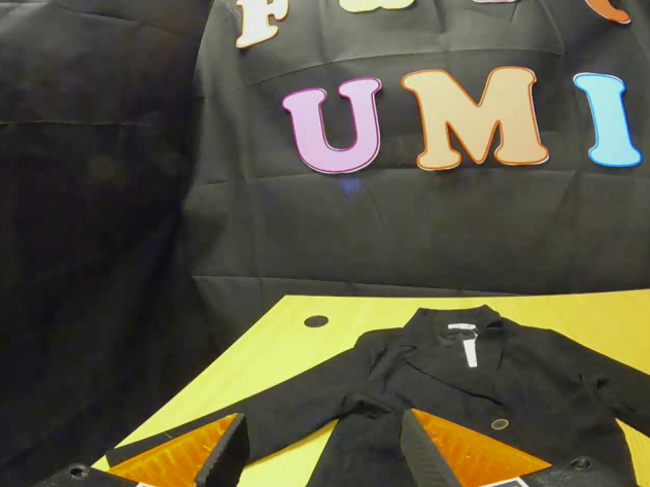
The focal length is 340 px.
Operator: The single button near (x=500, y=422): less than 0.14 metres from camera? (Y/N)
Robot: N
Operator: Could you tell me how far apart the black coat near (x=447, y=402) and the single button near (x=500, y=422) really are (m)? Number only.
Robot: 0.077
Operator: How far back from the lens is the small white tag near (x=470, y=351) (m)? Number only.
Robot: 0.425
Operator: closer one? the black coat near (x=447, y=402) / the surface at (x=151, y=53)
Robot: black coat near (x=447, y=402)
